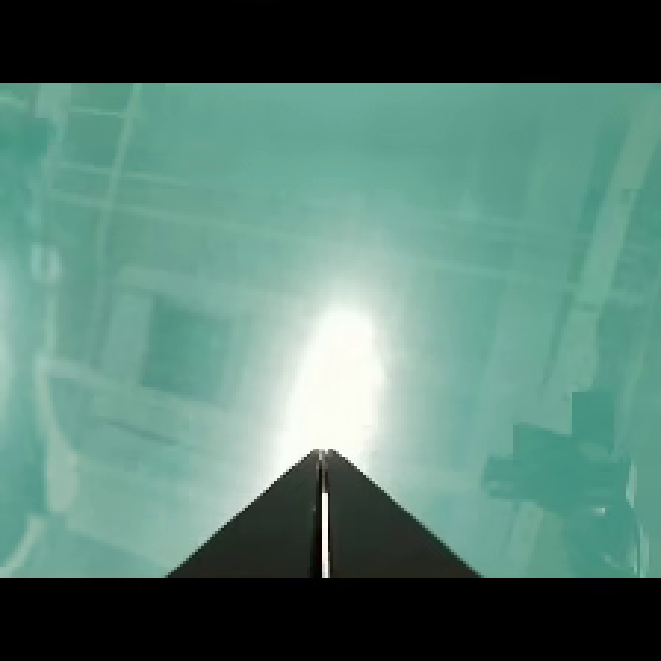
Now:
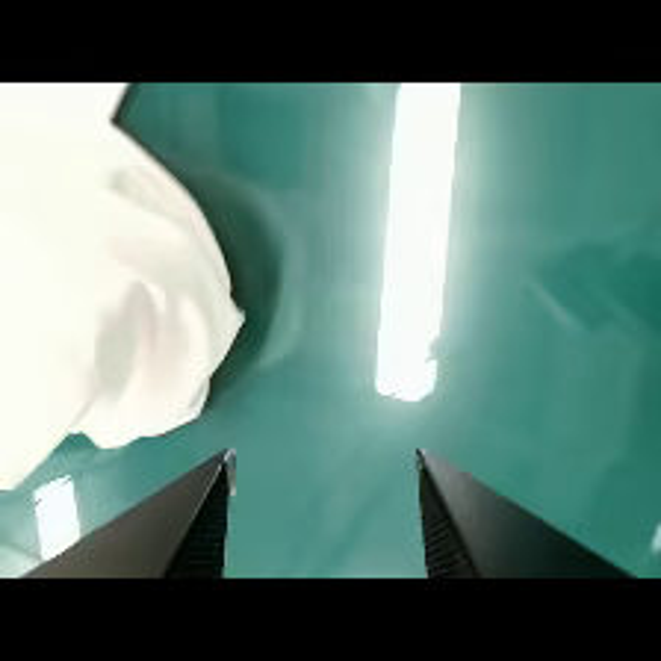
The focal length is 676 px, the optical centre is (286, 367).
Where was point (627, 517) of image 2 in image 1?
out of view
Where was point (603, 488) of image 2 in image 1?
out of view
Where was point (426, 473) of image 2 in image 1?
on the gripper
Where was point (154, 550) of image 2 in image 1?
on the gripper
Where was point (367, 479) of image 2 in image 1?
out of view
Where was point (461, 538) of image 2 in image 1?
on the gripper
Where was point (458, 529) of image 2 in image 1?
on the gripper
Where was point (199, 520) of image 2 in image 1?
on the gripper
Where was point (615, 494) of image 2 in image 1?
out of view
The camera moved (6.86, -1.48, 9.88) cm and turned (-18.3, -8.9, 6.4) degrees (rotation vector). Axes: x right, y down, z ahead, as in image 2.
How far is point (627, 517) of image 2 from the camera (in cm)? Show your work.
Match in image 1: out of view, so can't triangulate
Depth ≈ 27.7 cm
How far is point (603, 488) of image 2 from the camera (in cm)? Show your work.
Match in image 1: out of view, so can't triangulate
Depth ≈ 27.8 cm
